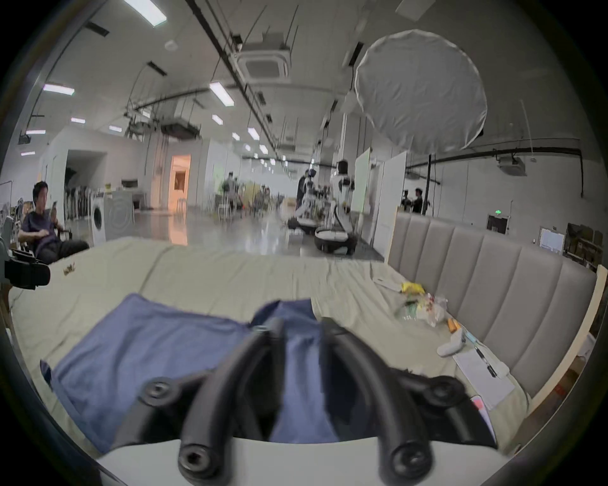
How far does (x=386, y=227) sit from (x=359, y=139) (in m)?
4.200

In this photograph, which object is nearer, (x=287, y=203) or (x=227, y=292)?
(x=227, y=292)

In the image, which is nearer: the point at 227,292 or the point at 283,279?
the point at 227,292

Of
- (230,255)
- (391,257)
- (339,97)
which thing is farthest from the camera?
(339,97)

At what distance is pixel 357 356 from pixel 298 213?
14.135ft

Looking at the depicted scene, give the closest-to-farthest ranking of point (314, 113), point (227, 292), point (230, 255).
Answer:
point (227, 292)
point (230, 255)
point (314, 113)

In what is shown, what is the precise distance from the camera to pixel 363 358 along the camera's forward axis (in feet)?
0.206

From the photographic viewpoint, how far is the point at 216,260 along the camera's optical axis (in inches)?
33.55

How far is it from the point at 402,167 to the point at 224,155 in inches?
275.58

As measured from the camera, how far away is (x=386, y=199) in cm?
300.4

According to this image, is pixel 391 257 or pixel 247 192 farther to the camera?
pixel 247 192

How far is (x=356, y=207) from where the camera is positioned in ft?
12.765

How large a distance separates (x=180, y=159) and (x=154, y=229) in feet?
13.513

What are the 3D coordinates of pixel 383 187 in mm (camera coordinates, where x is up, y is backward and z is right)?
(1088, -3195, 1542)

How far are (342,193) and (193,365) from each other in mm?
2849

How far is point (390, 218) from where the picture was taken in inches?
109.18

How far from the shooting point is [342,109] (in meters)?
4.280

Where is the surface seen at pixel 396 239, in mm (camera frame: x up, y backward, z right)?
(21, -1031, 574)

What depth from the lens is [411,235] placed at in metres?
0.869

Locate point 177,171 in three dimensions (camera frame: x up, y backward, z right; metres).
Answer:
(2.897, -5.730, -5.152)

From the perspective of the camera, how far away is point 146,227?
3.429 metres

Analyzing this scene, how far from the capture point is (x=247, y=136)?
667.5cm

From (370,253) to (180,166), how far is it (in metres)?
7.501
